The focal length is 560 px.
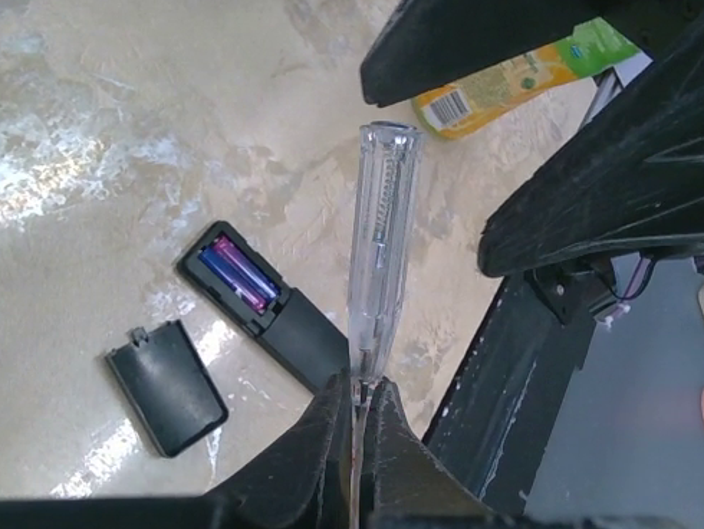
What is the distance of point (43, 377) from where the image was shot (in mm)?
241

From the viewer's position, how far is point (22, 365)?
23.7cm

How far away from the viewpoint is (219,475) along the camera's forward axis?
27.8 centimetres

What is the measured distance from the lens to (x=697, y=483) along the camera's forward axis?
0.634 m

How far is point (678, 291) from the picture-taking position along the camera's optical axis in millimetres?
713

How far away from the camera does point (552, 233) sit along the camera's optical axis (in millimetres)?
109

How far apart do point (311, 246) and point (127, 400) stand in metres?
0.138

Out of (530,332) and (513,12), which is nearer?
(513,12)

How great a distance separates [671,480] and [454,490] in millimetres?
658

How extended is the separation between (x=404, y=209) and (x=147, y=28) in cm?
24.6

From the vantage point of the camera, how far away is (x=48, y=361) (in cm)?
24.3

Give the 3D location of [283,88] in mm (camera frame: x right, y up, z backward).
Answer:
(-42, 110, -360)

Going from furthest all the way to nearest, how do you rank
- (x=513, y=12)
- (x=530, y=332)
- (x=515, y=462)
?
(x=530, y=332)
(x=515, y=462)
(x=513, y=12)

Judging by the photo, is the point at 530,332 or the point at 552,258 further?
the point at 530,332

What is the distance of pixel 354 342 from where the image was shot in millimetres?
138

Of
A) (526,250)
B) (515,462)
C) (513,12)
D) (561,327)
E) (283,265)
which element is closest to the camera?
(526,250)

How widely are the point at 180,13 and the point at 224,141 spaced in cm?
7.4

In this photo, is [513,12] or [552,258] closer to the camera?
[552,258]

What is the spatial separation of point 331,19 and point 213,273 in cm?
21.6

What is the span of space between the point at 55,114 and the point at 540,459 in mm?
407

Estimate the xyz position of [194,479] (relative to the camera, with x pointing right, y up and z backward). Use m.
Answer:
(-0.076, -0.104, -0.270)

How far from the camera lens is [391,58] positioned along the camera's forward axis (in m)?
0.147

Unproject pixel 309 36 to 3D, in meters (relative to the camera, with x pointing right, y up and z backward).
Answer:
(-0.028, 0.151, -0.384)
